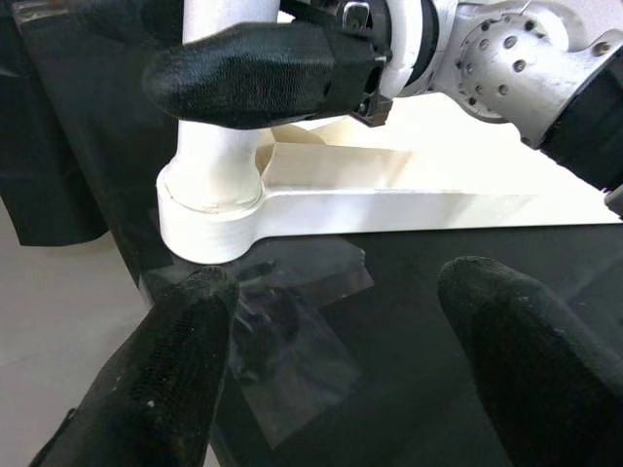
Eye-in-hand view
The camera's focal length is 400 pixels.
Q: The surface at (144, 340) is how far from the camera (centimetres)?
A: Around 6.8 cm
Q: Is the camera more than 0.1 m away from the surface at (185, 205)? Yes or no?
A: Yes
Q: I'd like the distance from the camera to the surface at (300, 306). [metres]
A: Around 0.219 m
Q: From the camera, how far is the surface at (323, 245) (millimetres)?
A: Around 260 mm
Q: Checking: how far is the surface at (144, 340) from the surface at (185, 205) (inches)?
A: Around 5.9 in
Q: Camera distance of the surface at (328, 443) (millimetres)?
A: Around 168 mm
